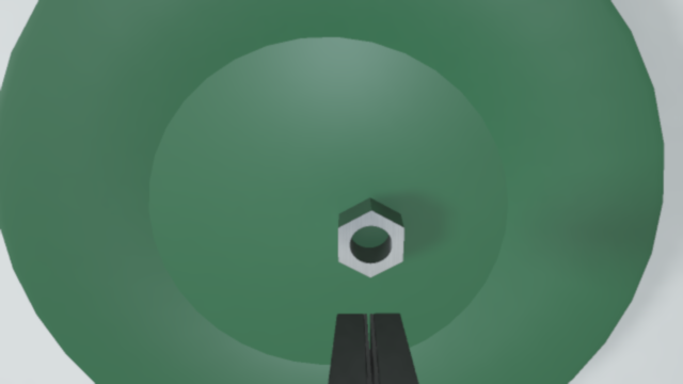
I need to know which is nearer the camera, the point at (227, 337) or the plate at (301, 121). The plate at (301, 121)
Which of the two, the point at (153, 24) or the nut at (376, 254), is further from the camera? The nut at (376, 254)
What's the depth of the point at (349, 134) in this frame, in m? 0.202 m
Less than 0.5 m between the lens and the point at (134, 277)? Yes
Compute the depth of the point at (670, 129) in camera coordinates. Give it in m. 0.204 m
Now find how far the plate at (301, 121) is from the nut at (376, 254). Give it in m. 0.062 m
